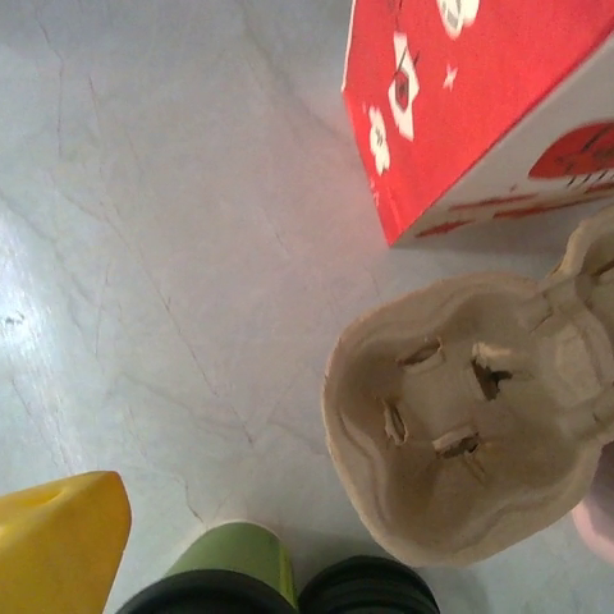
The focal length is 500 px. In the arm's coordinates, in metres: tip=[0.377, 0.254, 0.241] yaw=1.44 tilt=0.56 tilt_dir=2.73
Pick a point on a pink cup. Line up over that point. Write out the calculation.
Pink cup: at (604, 525)
Going straight down, the gripper lands at: (330, 422)
Gap right in the picture ≈ 0.166 m
Gap up in the picture ≈ -0.077 m
Picture right, in the arm's axes = (cos(yaw), sin(yaw)) = (cos(1.44), sin(1.44)) = (0.130, 0.991)
Picture up, in the arm's axes = (-sin(yaw), cos(yaw)) = (-0.991, 0.130)
Move = gap right * picture right + gap up * picture up = 0.166 * (0.130, 0.991) + (-0.077) * (-0.991, 0.130) = (0.098, 0.154) m
New position = tip + move = (0.377, 0.254) + (0.098, 0.154) = (0.475, 0.408) m
Length of the move = sqrt(0.098^2 + 0.154^2) = 0.183 m
Lined up already (within 0.02 m)? 0.183 >= 0.02, so no
